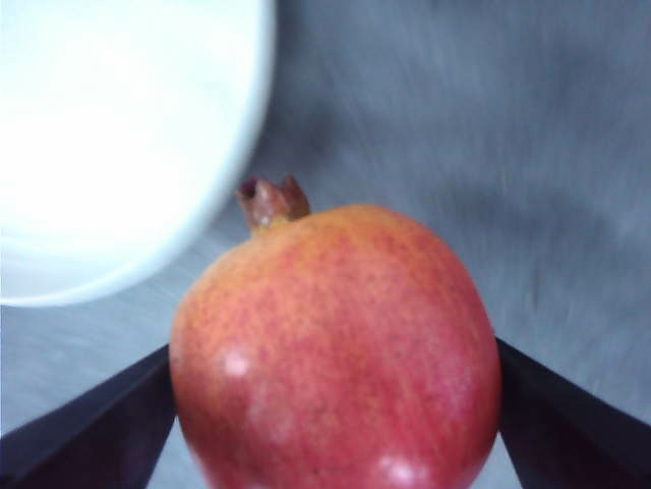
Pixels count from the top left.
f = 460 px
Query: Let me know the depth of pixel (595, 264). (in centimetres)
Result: roughly 17.3 centimetres
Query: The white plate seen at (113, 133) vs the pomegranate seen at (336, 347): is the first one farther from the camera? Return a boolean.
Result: true
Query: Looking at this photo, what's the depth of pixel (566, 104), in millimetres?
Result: roughly 162 millimetres
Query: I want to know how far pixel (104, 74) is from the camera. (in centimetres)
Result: roughly 17.4 centimetres
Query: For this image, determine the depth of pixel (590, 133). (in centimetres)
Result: roughly 16.3 centimetres
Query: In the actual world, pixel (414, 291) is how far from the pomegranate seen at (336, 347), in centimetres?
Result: roughly 1.9 centimetres
